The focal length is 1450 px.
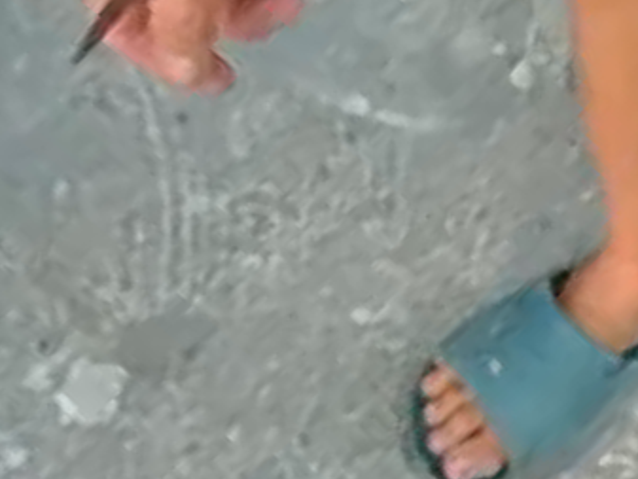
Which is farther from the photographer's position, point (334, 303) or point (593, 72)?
point (334, 303)

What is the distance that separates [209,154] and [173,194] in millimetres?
40

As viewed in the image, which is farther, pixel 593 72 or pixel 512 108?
pixel 512 108

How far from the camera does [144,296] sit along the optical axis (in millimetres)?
1019

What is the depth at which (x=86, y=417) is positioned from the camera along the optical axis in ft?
3.231

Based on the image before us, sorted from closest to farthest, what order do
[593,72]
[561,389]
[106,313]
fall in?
[593,72] < [561,389] < [106,313]

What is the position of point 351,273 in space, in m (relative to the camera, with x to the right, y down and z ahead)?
(0.023, 0.024, 1.021)

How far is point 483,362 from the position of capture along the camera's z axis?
3.026 ft

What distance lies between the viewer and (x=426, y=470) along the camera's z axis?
931mm

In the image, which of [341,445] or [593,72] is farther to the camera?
[341,445]

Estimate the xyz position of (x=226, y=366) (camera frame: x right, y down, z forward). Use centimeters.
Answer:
(-6.3, 8.6, 98.7)

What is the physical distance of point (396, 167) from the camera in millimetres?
1058

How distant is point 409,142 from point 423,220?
65mm

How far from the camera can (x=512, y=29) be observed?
3.592 ft

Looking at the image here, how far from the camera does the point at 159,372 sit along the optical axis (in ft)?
3.249

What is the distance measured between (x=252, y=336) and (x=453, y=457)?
6.63 inches

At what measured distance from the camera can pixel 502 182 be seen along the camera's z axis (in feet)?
3.414

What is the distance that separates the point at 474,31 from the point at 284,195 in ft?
0.645

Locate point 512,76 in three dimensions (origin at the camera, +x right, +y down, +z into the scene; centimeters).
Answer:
(14.4, -12.1, 107.9)

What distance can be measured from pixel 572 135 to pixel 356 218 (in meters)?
0.169

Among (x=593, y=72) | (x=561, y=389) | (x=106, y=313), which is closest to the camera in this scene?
(x=593, y=72)

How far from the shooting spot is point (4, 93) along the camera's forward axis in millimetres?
1098

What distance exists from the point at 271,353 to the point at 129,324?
0.332ft
